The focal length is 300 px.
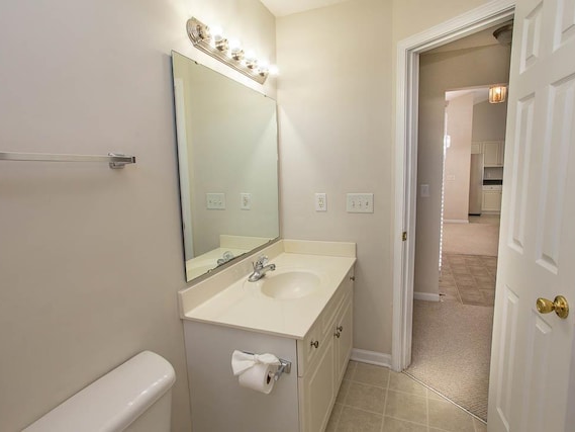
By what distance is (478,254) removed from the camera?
472cm

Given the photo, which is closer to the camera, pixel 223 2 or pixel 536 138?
pixel 536 138

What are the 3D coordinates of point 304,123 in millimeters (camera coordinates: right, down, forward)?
(120, -633, 2056)

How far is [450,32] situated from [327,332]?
162 centimetres

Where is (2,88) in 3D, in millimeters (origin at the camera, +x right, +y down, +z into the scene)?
(-705, -316, 756)

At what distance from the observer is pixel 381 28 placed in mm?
1810

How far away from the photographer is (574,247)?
82cm

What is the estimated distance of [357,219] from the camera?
2022mm

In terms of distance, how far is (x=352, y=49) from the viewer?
1887mm

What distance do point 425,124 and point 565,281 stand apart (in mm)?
2428

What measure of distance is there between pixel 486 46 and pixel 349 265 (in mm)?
2476

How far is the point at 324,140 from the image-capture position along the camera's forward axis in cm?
202

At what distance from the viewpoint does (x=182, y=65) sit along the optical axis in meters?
1.29

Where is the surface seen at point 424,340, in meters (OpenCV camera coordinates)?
(1.11, 1.00, 2.38)

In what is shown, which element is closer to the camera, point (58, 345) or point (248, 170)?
point (58, 345)

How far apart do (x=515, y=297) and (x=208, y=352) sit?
1.31m

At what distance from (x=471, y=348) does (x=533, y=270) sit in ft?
5.06

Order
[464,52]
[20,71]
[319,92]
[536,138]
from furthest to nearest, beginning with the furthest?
[464,52], [319,92], [536,138], [20,71]

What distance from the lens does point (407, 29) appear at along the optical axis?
168 cm

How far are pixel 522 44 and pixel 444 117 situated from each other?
188 centimetres

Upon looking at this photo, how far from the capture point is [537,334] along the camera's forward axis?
1028mm

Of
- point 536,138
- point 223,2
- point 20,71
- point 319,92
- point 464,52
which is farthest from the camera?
point 464,52
